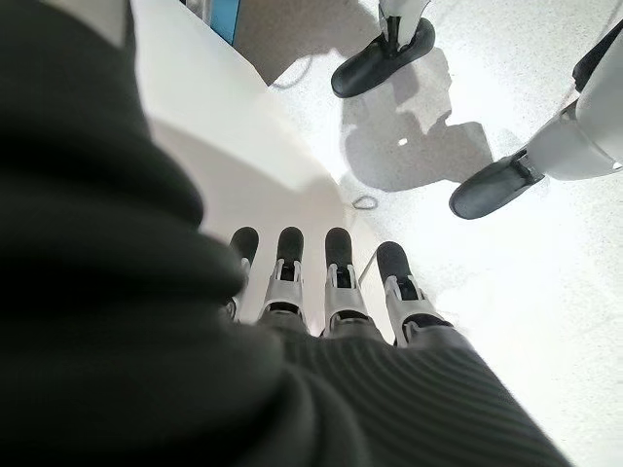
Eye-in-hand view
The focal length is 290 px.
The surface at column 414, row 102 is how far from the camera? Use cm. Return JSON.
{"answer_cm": 52.6}
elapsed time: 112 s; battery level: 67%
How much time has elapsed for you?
112 s
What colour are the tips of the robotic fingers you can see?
Black
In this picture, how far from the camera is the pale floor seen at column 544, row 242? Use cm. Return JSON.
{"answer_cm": 47.1}
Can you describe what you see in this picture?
I see several robotic fingers and a blurry, dark ribbed shape close to the camera, with a pale speckled surface, shadows and a small loop lying beyond them.
